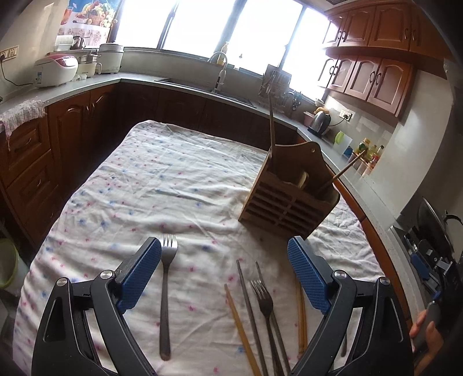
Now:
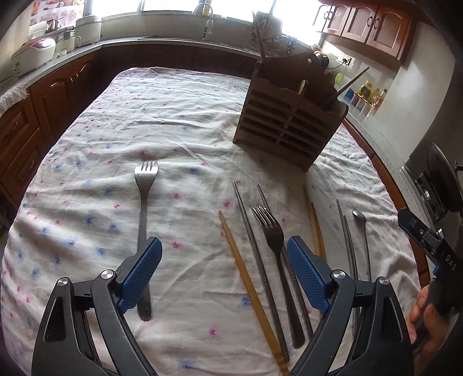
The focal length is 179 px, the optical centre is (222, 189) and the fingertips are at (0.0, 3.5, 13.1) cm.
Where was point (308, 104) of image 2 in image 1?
[305, 196]
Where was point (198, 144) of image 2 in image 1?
[210, 222]
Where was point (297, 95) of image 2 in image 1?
[297, 188]
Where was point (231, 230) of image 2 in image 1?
[233, 298]
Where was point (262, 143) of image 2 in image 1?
[263, 224]
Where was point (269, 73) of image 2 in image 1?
[276, 164]
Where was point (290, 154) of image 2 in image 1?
[285, 233]
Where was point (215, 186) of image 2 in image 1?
[222, 263]
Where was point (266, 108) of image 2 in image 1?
[270, 197]
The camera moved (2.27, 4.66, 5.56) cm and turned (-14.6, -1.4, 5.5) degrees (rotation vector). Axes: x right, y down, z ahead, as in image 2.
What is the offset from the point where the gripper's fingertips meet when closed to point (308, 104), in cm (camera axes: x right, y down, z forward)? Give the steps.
In image 1: (305, 196)
Lens distortion: too large to triangulate
Depth by eye: about 20.7 cm
Right of the camera: about 11.8 cm
Down from the camera: about -11.8 cm
From the fingertips = (right, down, depth) - fingertips = (11.8, -11.8, 20.7) - (0.0, 3.5, 13.1) = (11.8, -15.3, 7.6) cm
Between the fingers? no
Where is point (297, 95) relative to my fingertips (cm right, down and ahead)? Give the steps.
In image 1: (297, 188)
Lens distortion: too large to triangulate
Depth by eye: about 20.2 cm
Right of the camera: about 10.1 cm
Down from the camera: about -12.8 cm
From the fingertips = (right, down, depth) - fingertips = (10.1, -12.8, 20.2) - (0.0, 3.5, 13.1) = (10.1, -16.3, 7.1) cm
Between the fingers? no
